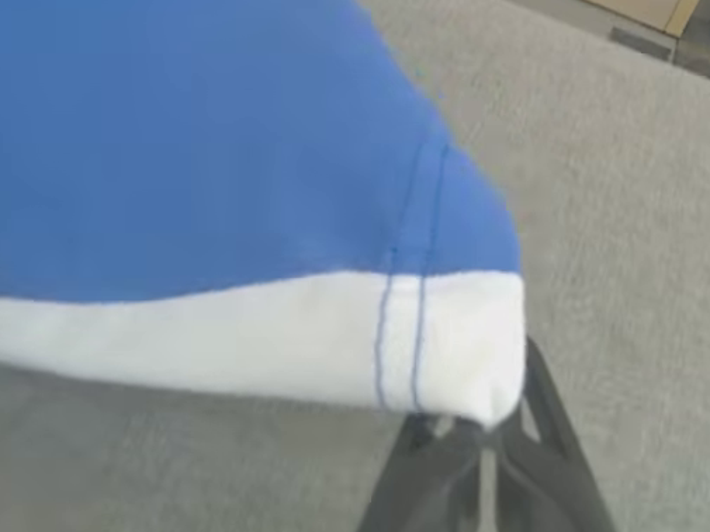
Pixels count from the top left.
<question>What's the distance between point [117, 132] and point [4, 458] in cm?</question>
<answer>9.1</answer>
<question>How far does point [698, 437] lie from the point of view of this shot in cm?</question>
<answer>18.3</answer>
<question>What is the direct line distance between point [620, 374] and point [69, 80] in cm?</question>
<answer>18.2</answer>
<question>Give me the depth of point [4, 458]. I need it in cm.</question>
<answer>17.9</answer>
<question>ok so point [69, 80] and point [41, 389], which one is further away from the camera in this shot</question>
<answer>point [69, 80]</answer>
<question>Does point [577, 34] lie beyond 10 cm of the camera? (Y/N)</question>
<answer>Y</answer>
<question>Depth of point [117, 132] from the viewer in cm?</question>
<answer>20.9</answer>
